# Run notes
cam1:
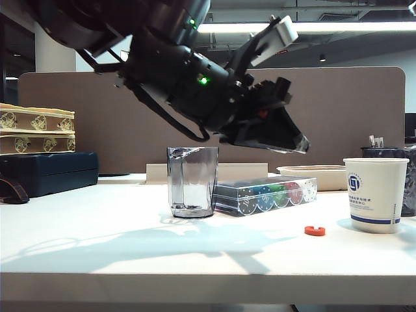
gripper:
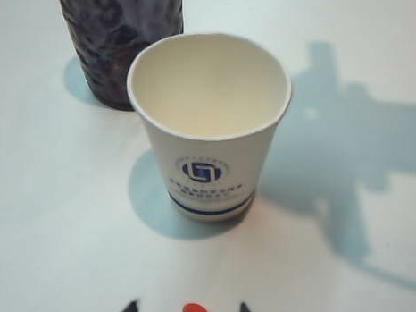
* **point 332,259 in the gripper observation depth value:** 0.219 metres
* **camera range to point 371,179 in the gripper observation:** 0.251 metres
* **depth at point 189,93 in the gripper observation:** 0.222 metres
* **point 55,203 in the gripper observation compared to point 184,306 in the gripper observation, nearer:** point 184,306 in the gripper observation
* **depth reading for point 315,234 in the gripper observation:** 0.228 metres
